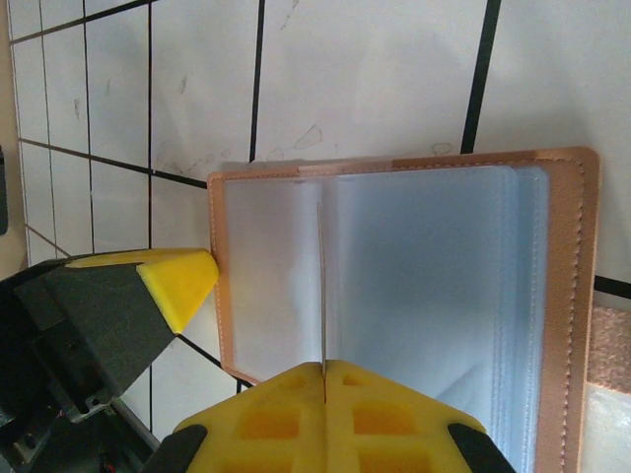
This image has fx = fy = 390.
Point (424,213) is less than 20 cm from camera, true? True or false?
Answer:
true
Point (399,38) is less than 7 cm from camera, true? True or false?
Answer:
false
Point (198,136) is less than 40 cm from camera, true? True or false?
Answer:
true
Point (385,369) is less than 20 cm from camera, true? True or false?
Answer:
true
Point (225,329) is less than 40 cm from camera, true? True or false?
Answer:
true
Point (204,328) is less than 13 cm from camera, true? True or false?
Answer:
false
